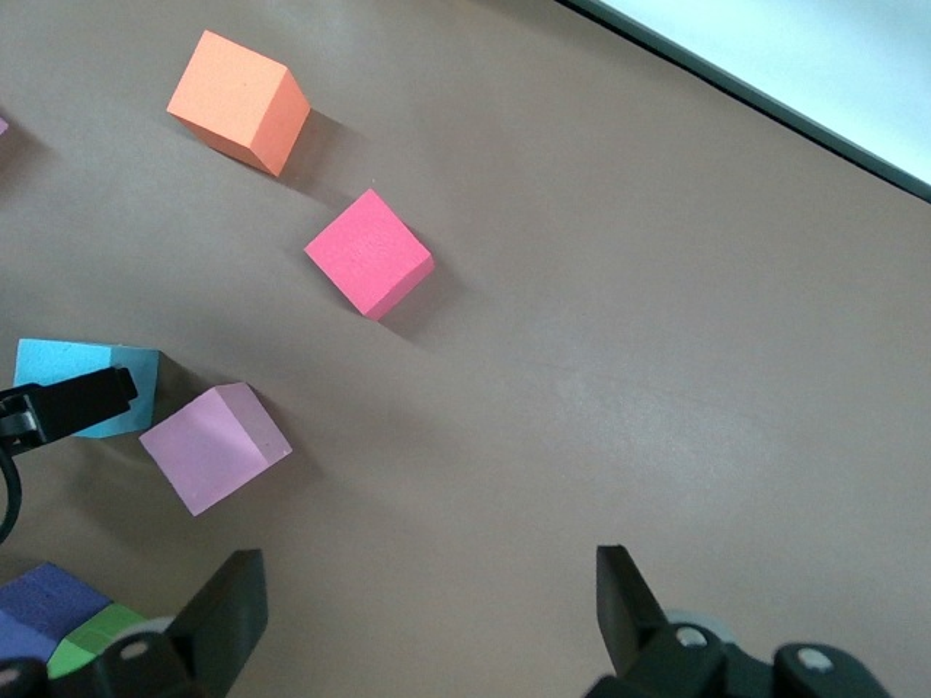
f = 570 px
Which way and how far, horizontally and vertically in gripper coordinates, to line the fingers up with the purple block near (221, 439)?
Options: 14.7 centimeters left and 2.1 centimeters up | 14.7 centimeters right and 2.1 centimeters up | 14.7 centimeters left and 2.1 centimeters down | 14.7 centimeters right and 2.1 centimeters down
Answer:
14.7 centimeters left and 2.1 centimeters down
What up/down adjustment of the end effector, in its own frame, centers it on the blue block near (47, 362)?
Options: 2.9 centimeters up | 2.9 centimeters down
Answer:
2.9 centimeters up
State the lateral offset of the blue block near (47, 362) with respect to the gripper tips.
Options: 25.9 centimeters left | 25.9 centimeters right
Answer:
25.9 centimeters left
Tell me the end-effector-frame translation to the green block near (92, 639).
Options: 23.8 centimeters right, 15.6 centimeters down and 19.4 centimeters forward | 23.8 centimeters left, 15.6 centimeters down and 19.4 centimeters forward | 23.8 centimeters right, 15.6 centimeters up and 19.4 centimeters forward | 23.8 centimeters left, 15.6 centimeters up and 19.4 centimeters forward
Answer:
23.8 centimeters left, 15.6 centimeters down and 19.4 centimeters forward
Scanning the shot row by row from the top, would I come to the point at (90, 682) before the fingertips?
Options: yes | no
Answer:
no
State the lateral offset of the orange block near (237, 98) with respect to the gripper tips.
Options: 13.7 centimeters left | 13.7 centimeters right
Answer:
13.7 centimeters left
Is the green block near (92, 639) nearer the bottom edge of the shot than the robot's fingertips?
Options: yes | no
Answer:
yes
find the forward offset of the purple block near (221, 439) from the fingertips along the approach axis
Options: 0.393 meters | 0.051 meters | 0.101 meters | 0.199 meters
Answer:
0.199 meters
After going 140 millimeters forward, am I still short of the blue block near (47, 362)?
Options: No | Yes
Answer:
Yes
